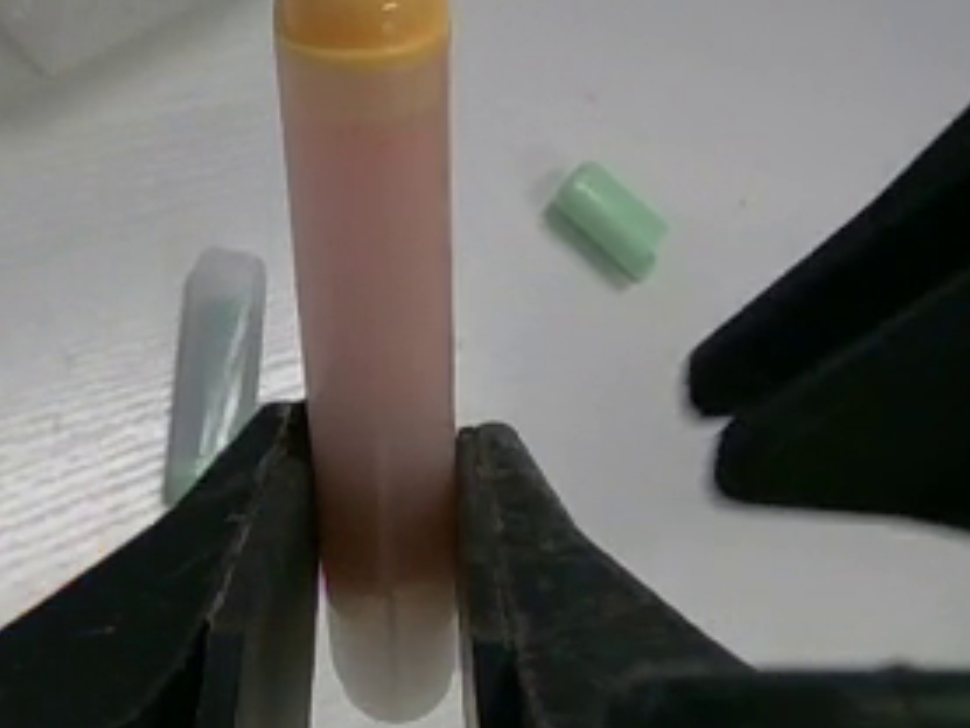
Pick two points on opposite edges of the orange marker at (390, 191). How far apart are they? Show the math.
True size ≈ 1.3 cm
Edge pixels: (287, 193), (448, 191)
Size in pixels = sqrt((448 - 287)^2 + (193 - 191)^2) = 161 px
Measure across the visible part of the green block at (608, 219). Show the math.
True size ≈ 4.4 cm
Edge pixels: (561, 182), (657, 258)
Size in pixels = sqrt((657 - 561)^2 + (258 - 182)^2) = 122 px
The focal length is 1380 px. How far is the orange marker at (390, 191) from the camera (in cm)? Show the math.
Depth = focal length * true size / size in pixels = 1380 * 1.3 / 161 = 11.1 cm
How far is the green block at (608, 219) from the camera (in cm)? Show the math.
Depth = focal length * true size / size in pixels = 1380 * 4.4 / 122 = 49.8 cm
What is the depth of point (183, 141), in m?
0.458
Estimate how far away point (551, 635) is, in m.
0.086
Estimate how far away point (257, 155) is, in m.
0.466
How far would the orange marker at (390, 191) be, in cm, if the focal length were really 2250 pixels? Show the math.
Depth = focal length * true size / size in pixels = 2250 * 1.3 / 161 = 18.2 cm
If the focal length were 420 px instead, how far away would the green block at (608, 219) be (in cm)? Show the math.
Depth = focal length * true size / size in pixels = 420 * 4.4 / 122 = 15.1 cm
